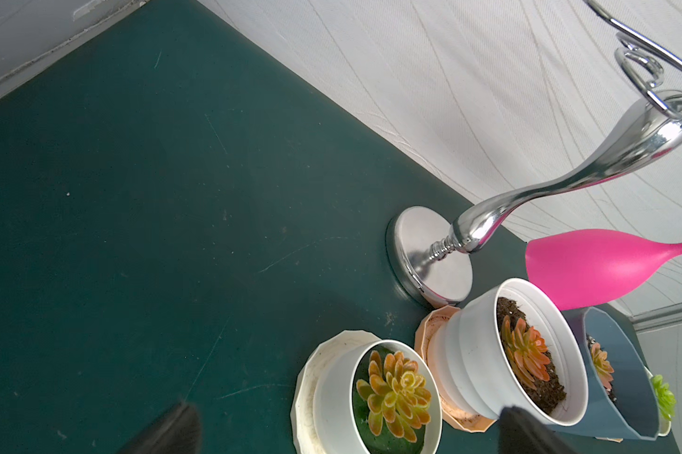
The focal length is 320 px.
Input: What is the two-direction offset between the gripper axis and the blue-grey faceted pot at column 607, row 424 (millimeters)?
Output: 270 mm to the right and 218 mm down
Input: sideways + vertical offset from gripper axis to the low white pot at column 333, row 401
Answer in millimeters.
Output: 12 mm to the left and 118 mm down
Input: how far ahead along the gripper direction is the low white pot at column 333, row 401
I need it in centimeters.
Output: 10.0 cm
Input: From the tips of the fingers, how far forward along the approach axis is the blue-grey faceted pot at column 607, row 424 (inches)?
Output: 6.0 in
